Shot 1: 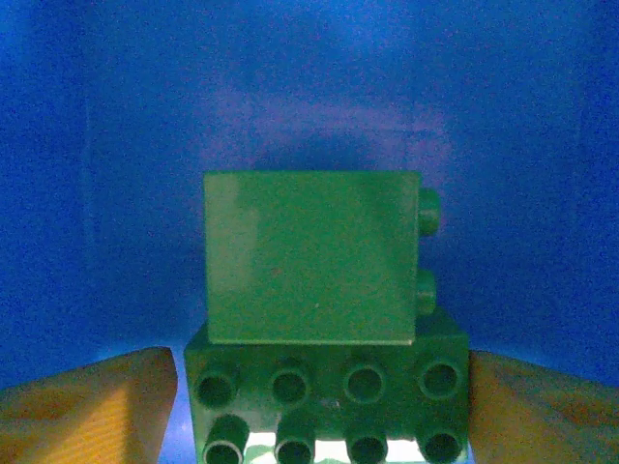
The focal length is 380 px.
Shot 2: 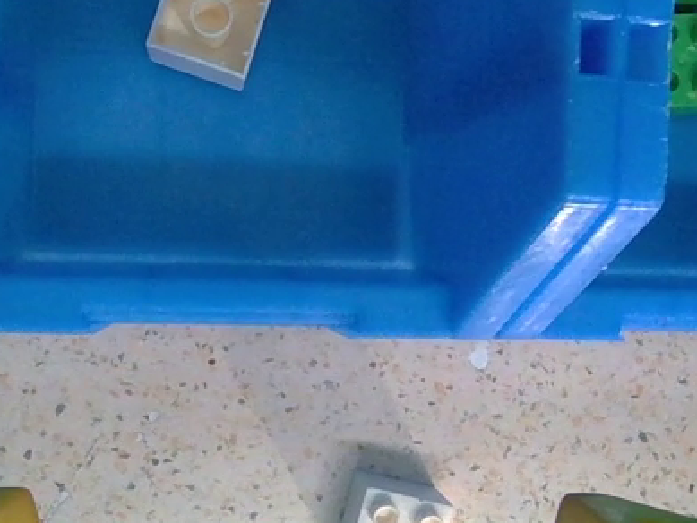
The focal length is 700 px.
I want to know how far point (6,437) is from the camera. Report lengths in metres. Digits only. 0.226
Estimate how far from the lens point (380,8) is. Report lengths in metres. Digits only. 0.244
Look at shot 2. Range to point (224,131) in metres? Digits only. 0.235
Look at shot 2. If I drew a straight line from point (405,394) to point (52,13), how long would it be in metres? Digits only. 0.178
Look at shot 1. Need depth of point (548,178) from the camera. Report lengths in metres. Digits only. 0.095
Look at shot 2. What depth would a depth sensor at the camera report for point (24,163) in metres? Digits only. 0.211
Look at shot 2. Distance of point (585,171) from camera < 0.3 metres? Yes
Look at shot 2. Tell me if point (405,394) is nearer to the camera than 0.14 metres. No
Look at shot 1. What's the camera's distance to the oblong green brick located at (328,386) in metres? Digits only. 0.081
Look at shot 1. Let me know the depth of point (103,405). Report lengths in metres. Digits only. 0.064
